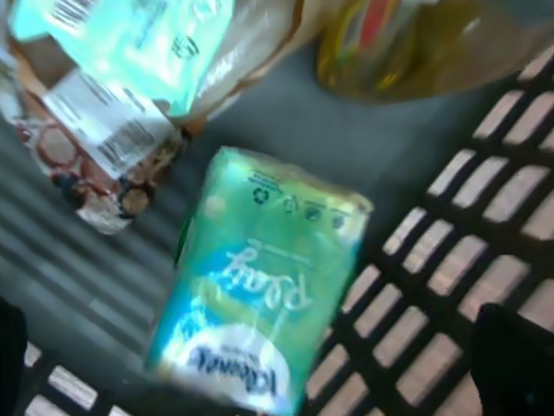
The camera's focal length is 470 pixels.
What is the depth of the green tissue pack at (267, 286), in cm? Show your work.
Real size ≈ 4.9 cm
Edge pixels: (180, 252), (334, 312)
Apparent size = √((334 − 180)² + (312 − 252)²) = 165 px
Distance = focal length × real size / apparent size = 470 × 4.9 / 165 = 14.0 cm
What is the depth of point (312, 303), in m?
0.136
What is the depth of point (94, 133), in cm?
21.2
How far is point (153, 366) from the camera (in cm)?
14.1
